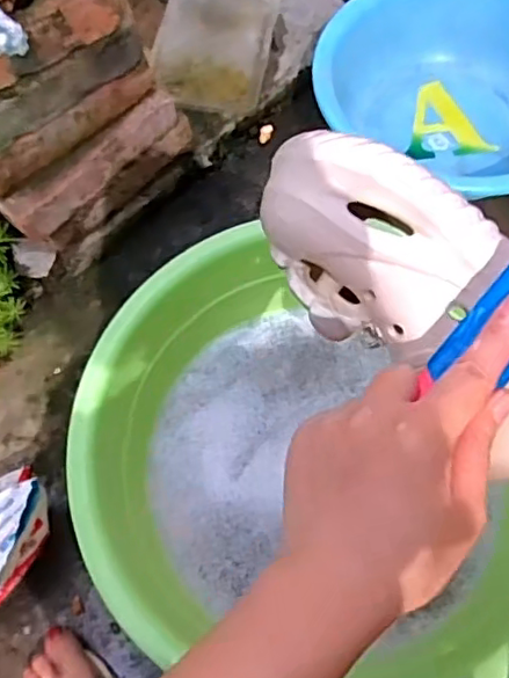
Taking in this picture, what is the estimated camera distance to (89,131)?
78.2 centimetres

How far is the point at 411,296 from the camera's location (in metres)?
0.332

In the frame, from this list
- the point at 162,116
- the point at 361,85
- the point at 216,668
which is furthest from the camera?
the point at 361,85

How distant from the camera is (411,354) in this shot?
34.0cm

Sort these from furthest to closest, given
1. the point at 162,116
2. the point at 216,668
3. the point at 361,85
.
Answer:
the point at 361,85 → the point at 162,116 → the point at 216,668

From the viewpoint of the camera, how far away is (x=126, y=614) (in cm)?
56.0

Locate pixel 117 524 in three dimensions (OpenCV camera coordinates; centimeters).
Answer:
(-12.3, 16.6, 62.7)

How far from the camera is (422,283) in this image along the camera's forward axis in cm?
33.0

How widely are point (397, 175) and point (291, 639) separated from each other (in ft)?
0.669

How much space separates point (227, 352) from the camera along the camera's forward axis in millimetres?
784

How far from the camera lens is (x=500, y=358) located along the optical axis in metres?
0.288

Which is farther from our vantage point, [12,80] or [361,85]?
[361,85]

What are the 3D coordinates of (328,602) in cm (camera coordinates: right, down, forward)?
(2.8, 9.9, 26.6)

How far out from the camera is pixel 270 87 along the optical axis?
96.8 cm

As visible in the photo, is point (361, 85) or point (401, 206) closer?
point (401, 206)

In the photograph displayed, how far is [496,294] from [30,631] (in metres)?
0.635

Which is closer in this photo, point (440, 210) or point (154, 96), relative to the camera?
point (440, 210)

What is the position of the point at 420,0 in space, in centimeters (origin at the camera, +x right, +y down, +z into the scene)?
(22.8, -46.6, 94.5)

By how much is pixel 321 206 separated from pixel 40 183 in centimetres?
53.6

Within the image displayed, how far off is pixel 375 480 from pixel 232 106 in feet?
2.511

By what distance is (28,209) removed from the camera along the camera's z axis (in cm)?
76.1

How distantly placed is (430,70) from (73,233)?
0.583 meters

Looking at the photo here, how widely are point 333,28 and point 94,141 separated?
363 mm
